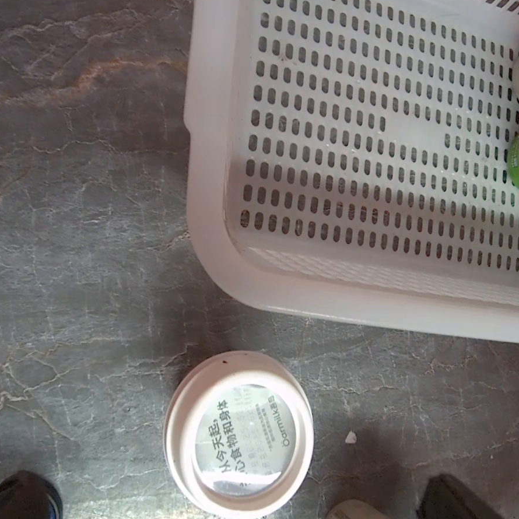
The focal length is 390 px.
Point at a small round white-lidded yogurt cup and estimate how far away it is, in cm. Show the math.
Pixel: (237, 430)
Edge pixels: (164, 435), (313, 435)
Apparent span = 313 - 164 = 149 px
Physical span ≈ 6.8 cm
Distance = focal length × physical span / apparent span = 390 × 6.8 / 149 = 17.8 cm
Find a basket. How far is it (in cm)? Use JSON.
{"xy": [362, 216], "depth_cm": 28.4}
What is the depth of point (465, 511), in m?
0.080
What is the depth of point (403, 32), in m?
0.293
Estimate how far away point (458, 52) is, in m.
0.305
